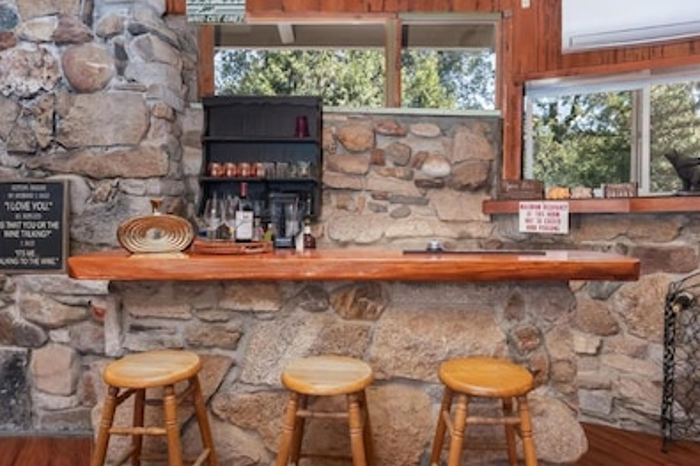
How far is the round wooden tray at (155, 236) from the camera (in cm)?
190.7
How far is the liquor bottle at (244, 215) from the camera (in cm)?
208.7
